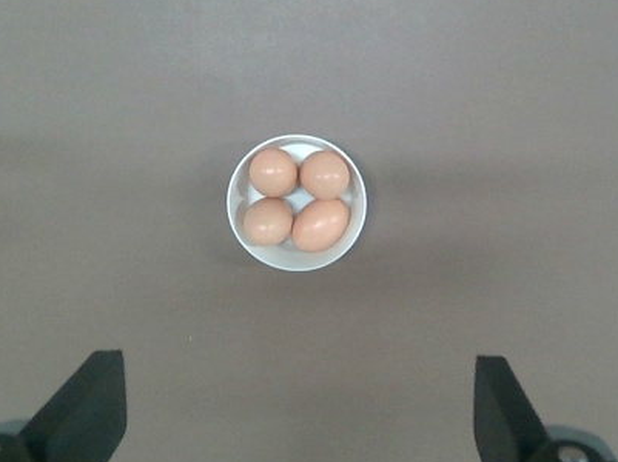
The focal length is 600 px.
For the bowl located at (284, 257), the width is 0.120 m.
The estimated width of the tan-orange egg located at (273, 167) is 0.040 m.
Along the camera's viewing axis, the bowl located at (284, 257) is 0.520 m out.
